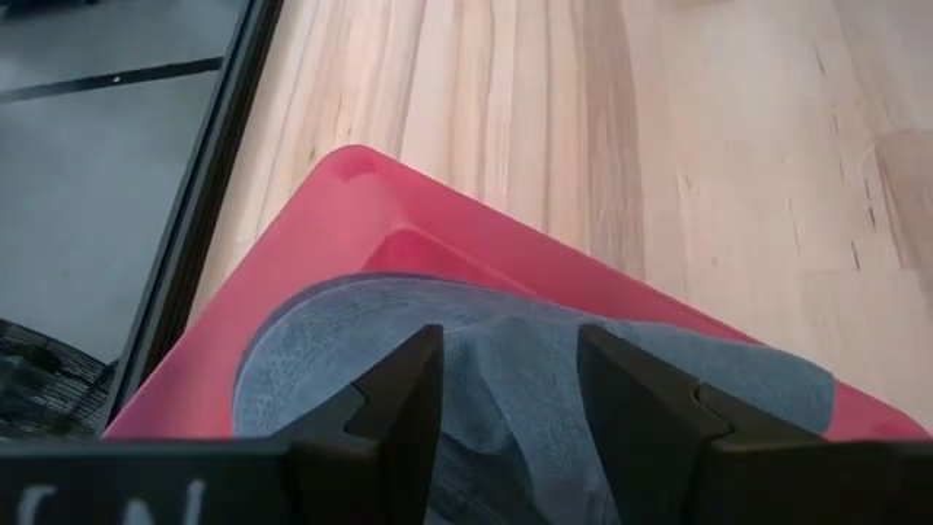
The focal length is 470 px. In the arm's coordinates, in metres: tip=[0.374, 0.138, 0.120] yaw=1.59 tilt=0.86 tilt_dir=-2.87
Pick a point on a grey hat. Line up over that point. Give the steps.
Grey hat: at (496, 350)
Where the gripper would land: (535, 379)
Gap right in the image ≈ -0.010 m
Gap up in the image ≈ 0.008 m
Image right, in the arm's axes = (cos(yaw), sin(yaw)) = (cos(1.59), sin(1.59)) = (-0.019, 1.000)
Image up, in the arm's axes = (-sin(yaw), cos(yaw)) = (-1.000, -0.019)
Move = gap right * image right + gap up * image up = -0.010 * (-0.019, 1.000) + 0.008 * (-1.000, -0.019) = (-0.008, -0.010) m
Target = tip + move = (0.374, 0.138) + (-0.008, -0.010) = (0.366, 0.128) m
Length of the move = sqrt((-0.008)^2 + (-0.010)^2) = 0.013 m
Lined up already (within 0.02 m)? 0.013 < 0.02, so yes
